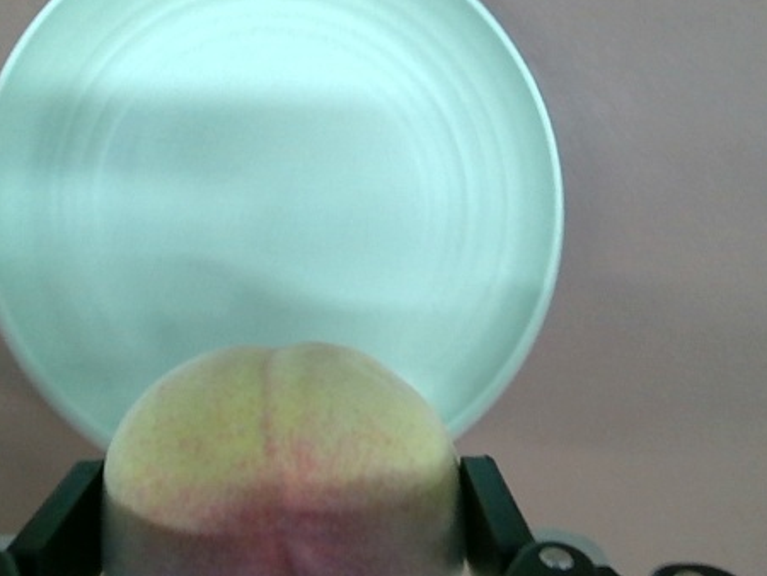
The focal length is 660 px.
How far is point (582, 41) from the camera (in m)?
0.255
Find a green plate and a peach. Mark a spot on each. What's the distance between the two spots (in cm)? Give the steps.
Green plate: pixel (263, 132), depth ≈ 26.1 cm
Peach: pixel (282, 506), depth ≈ 11.9 cm
Offset in the image plane ≈ 9.2 cm
Depth offset = 26.1 - 11.9 = 14.2 cm
Straight-line distance = sqrt(offset in the image plane^2 + depth offset^2) = sqrt(9.2^2 + 14.2^2) = 16.9 cm
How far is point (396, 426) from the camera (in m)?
0.133
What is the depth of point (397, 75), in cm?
25.5
